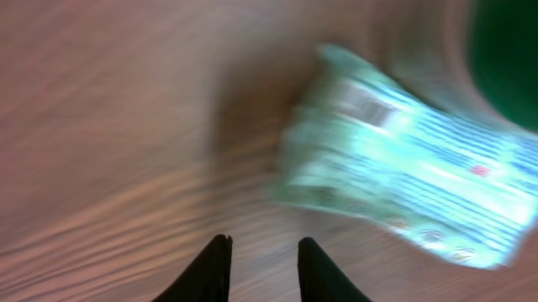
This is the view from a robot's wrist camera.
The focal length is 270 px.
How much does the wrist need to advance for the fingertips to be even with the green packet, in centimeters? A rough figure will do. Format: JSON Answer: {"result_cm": 5}
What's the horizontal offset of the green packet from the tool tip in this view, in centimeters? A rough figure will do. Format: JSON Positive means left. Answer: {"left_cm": -9}
